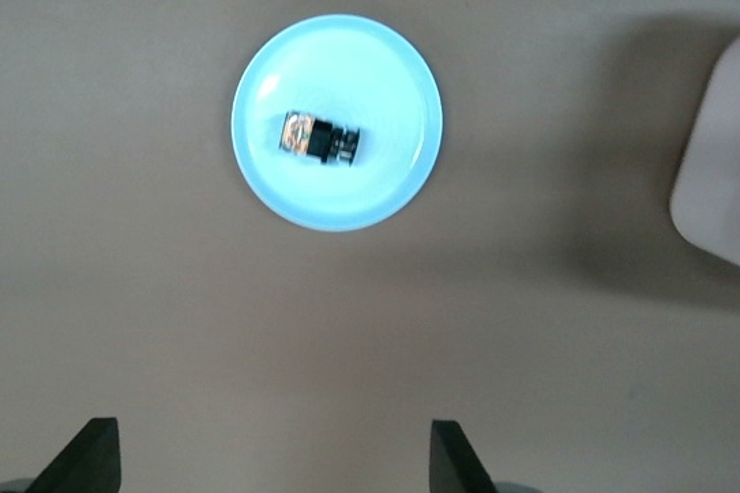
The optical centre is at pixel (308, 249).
Operator: Please provide the camera-relative position of the orange switch as an (x, y, z) triple in inches, using the convention x right, y up, z forward.
Robot: [0.4, 3.8, 17.9]
